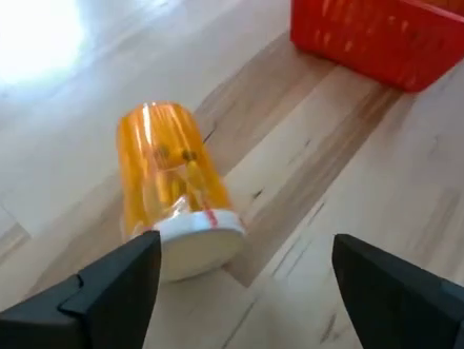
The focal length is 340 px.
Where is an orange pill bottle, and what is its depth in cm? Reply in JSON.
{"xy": [175, 194], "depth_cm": 12.6}
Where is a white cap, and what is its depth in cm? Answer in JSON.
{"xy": [203, 239], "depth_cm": 12.5}
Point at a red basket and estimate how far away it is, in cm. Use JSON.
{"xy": [398, 39], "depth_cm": 18.3}
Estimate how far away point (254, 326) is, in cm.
14.5
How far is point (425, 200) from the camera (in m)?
0.179
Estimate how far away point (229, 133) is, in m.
0.190
